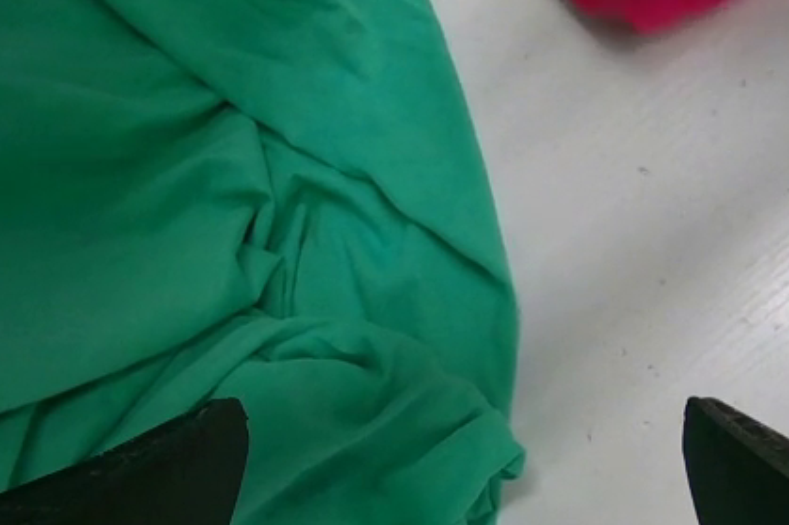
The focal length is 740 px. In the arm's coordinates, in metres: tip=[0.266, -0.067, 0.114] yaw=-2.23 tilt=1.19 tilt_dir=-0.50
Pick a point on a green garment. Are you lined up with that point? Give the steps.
Green garment: pixel (164, 211)
Where the gripper would land if it went straight down: (587, 460)
Gap right in the image ≈ -0.137 m
Gap up in the image ≈ 0.091 m
Image right, in the arm's axes = (cos(yaw), sin(yaw)) = (cos(-2.23), sin(-2.23)) = (-0.612, -0.790)
Image up, in the arm's axes = (-sin(yaw), cos(yaw)) = (0.790, -0.612)
Move = gap right · image right + gap up · image up = -0.137 · (-0.612, -0.790) + 0.091 · (0.790, -0.612) = (0.156, 0.053) m
Target = tip + move = (0.266, -0.067) + (0.156, 0.053) = (0.422, -0.014) m
Length of the move = √(0.156² + 0.053²) = 0.165 m
Lined up (within 0.02 m)? 0.165 ≥ 0.02, so no
